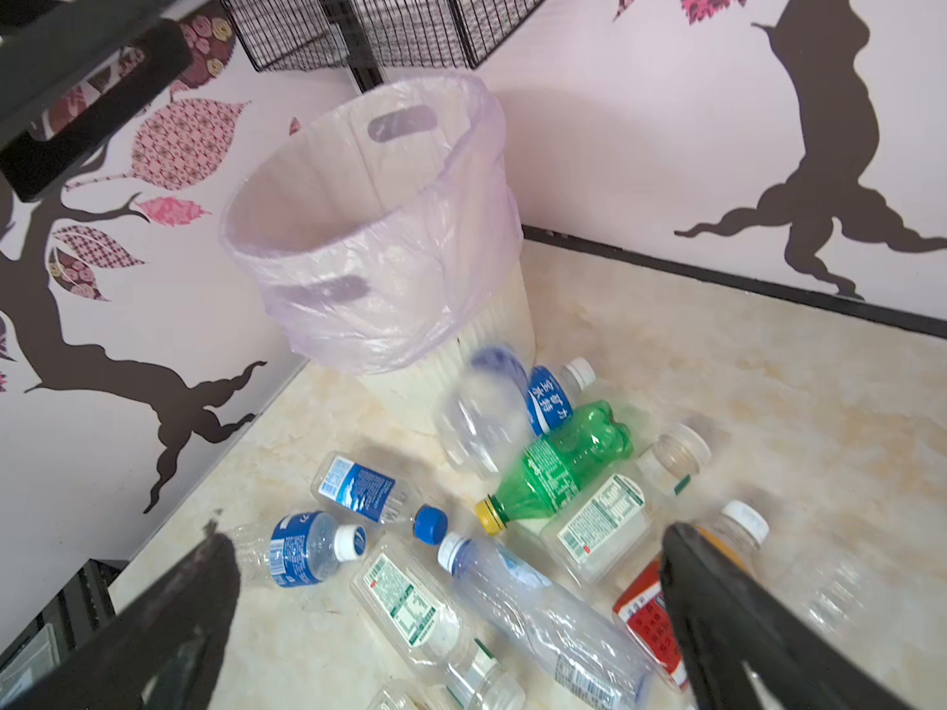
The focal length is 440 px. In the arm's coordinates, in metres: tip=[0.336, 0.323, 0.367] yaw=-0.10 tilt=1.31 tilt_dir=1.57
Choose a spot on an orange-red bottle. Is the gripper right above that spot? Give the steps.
Orange-red bottle: at (641, 620)
Going straight down, the gripper lands: below the picture
Offset right in the picture ≈ 0.043 m
Offset up in the picture ≈ 0.046 m
Picture right, in the arm's axes = (cos(yaw), sin(yaw)) = (cos(-0.10), sin(-0.10)) = (0.995, -0.100)
Picture up, in the arm's axes = (-sin(yaw), cos(yaw)) = (0.100, 0.995)
Move = offset right × picture right + offset up × picture up = 0.043 × (0.995, -0.100) + 0.046 × (0.100, 0.995) = (0.047, 0.041) m
Target = tip + move = (0.336, 0.323) + (0.047, 0.041) = (0.383, 0.364) m
Length of the move = √(0.047² + 0.041²) = 0.062 m
Lined up (within 0.02 m)? 0.062 ≥ 0.02, so no
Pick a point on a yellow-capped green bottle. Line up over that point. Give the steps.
Yellow-capped green bottle: at (571, 464)
Going straight down, the gripper lands: below the picture
Offset right in the picture ≈ 0.018 m
Offset up in the picture ≈ 0.162 m
Picture right, in the arm's axes = (cos(yaw), sin(yaw)) = (cos(-0.10), sin(-0.10)) = (0.995, -0.100)
Picture up, in the arm's axes = (-sin(yaw), cos(yaw)) = (0.100, 0.995)
Move = offset right × picture right + offset up × picture up = 0.018 × (0.995, -0.100) + 0.162 × (0.100, 0.995) = (0.034, 0.159) m
Target = tip + move = (0.336, 0.323) + (0.034, 0.159) = (0.370, 0.482) m
Length of the move = √(0.034² + 0.159²) = 0.163 m
Already lined up (within 0.02 m)? 0.163 ≥ 0.02, so no
